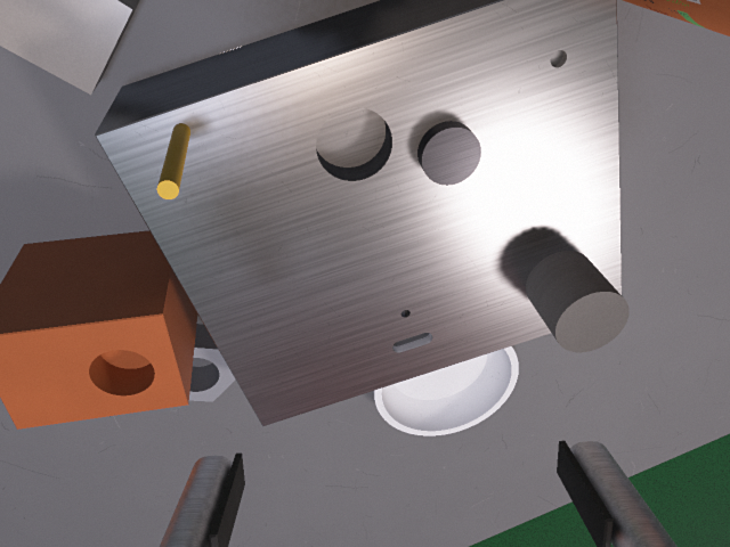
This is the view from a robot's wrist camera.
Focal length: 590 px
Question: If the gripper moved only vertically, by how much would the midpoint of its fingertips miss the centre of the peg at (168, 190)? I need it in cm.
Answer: 8.2

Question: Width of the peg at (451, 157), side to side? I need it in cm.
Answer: 2.3

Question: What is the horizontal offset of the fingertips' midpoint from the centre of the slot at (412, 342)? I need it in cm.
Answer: 6.0

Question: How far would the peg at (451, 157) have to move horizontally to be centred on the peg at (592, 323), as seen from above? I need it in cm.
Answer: 9.1

